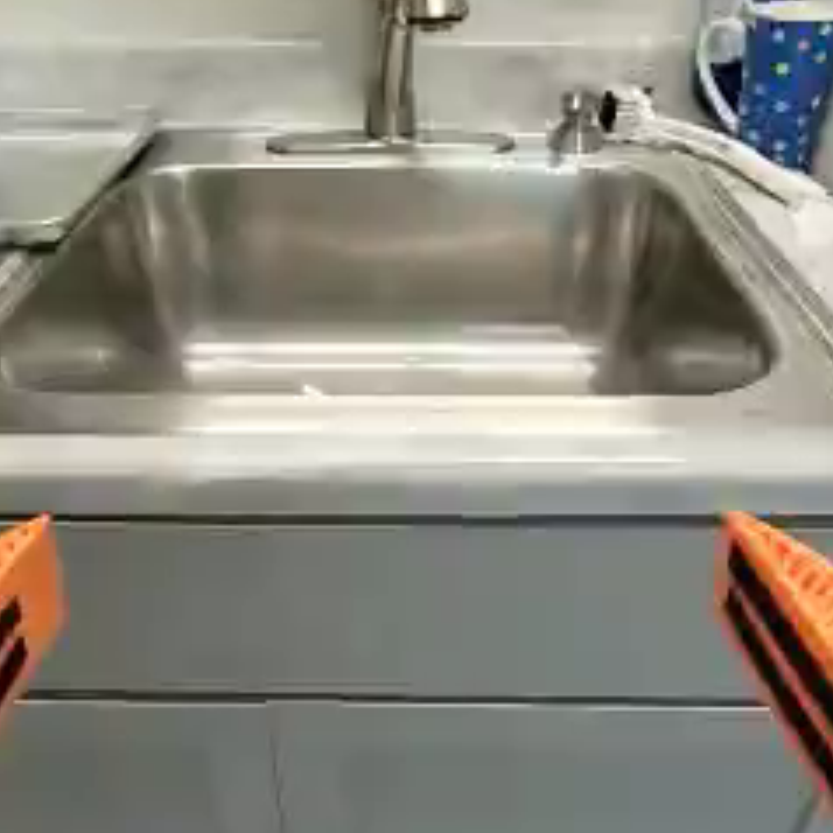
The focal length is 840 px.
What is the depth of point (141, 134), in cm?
86.2
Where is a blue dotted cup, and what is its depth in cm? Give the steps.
Location: (796, 36)
Endpoints: (748, 63), (831, 91)
Span in the image = √((831 − 748)² + (91 − 63)²) = 88 px
Real span ≈ 7.7 cm
Distance = focal length × real span ÷ span in the image = 840 × 7.7 ÷ 88 = 73.5 cm
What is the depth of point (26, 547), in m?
0.166
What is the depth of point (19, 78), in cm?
92.6
